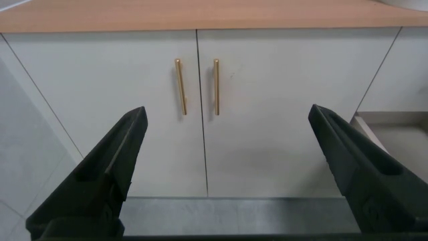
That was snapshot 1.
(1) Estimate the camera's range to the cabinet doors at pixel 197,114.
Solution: 552 mm
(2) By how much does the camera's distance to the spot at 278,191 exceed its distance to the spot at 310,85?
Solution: 327 mm
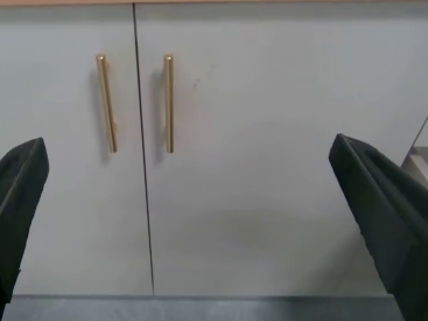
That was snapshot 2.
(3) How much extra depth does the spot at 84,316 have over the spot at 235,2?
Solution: 470 mm
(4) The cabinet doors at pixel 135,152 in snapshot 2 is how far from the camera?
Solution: 543 mm
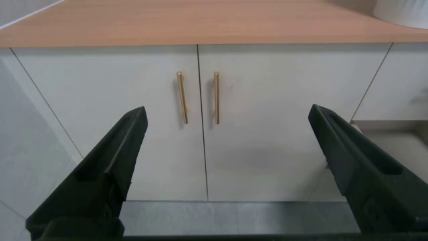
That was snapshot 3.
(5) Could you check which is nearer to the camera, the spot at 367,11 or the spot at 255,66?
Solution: the spot at 255,66
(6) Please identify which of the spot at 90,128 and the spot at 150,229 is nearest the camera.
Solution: the spot at 90,128
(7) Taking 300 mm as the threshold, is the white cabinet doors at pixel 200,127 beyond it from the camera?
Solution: yes
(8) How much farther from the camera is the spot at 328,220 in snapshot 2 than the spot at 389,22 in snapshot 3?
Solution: 247 mm
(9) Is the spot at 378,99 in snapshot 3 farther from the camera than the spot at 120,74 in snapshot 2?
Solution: yes
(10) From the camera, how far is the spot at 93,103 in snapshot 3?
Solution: 517 mm
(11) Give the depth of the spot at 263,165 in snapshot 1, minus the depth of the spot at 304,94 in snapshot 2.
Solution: 196 mm
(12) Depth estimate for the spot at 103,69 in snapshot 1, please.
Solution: 456 mm
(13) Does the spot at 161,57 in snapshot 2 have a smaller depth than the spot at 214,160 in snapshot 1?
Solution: yes
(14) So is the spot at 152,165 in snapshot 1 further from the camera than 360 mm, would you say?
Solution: yes
